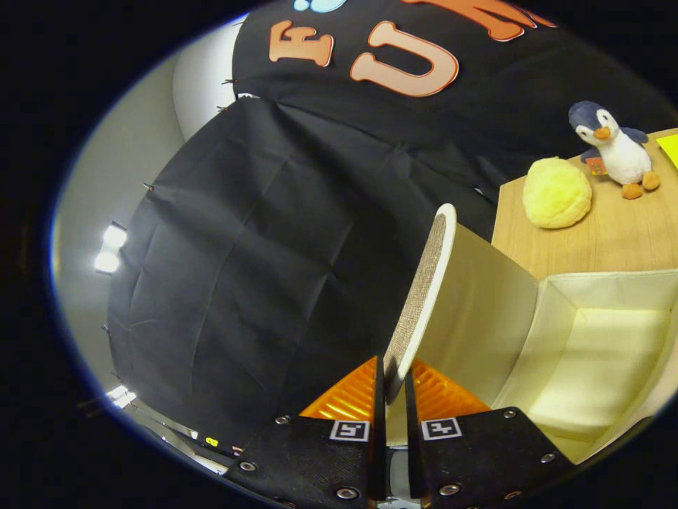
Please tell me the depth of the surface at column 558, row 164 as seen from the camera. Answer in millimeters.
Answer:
265 mm
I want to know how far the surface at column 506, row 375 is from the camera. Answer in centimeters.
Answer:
16.8 cm
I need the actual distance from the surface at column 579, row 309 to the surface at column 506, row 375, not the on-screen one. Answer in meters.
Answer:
0.195 m
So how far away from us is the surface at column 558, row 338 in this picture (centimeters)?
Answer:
18.7 cm
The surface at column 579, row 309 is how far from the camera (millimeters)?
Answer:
196 mm
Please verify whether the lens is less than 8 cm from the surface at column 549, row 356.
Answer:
no
